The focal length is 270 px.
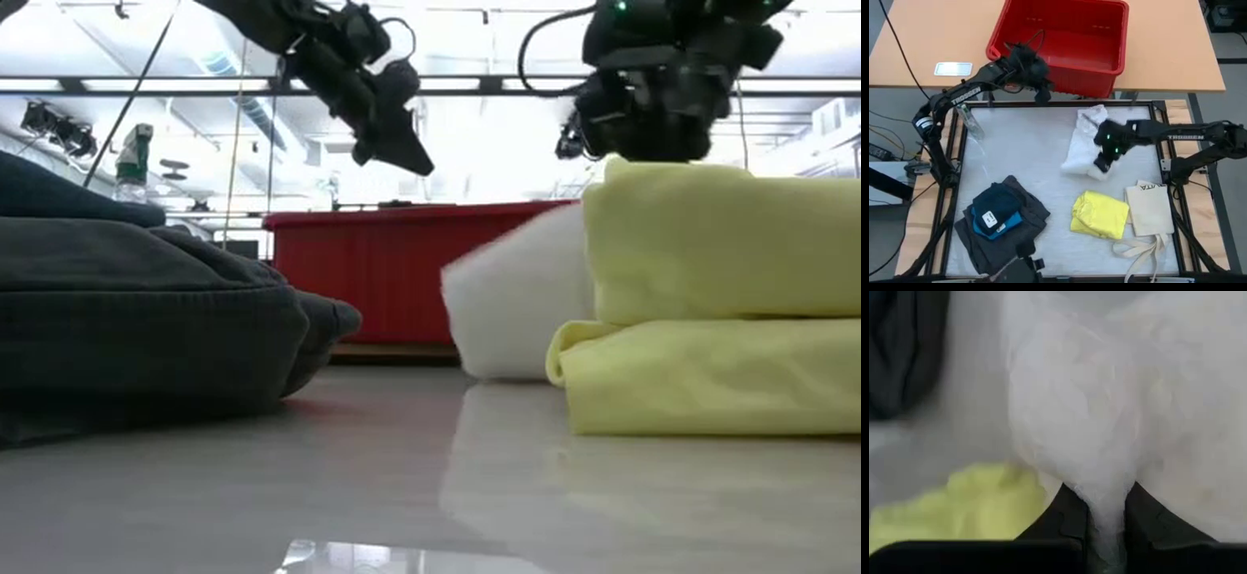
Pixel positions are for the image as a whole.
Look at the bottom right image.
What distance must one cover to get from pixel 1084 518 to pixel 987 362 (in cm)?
26.0

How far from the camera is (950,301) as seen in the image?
321mm

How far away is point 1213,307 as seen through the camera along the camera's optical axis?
0.20 metres

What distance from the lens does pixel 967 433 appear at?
308mm

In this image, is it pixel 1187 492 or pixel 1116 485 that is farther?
pixel 1187 492

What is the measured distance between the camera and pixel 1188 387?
205 millimetres

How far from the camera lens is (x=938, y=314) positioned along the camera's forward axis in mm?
323

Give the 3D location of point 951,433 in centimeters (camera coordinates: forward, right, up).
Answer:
(31.9, -12.3, -0.2)

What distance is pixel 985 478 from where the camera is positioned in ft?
0.74

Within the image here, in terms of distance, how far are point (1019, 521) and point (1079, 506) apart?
0.473ft

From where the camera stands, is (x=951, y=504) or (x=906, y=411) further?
(x=906, y=411)

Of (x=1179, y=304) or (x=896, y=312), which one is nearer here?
(x=1179, y=304)

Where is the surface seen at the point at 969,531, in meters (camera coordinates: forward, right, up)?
(0.217, -0.071, -0.079)

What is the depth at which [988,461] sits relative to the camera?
29.4cm

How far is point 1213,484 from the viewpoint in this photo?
199 mm

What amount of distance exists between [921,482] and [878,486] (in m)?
0.09

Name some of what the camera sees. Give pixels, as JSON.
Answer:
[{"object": "white cloth", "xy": [1109, 502]}]

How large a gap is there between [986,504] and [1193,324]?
0.705 feet
